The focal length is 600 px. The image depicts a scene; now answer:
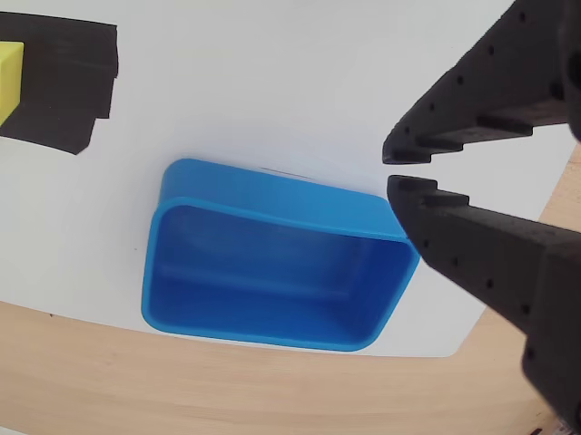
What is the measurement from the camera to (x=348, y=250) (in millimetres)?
387

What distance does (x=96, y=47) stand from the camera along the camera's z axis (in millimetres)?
282

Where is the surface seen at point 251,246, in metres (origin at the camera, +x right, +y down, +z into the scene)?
(-0.037, 0.020, 0.369)

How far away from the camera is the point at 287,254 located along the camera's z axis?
0.38 meters

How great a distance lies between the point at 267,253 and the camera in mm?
375

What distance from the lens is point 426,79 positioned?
32.8 cm

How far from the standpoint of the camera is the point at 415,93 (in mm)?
332

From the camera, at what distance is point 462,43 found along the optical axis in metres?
0.32

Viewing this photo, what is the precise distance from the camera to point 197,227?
353mm
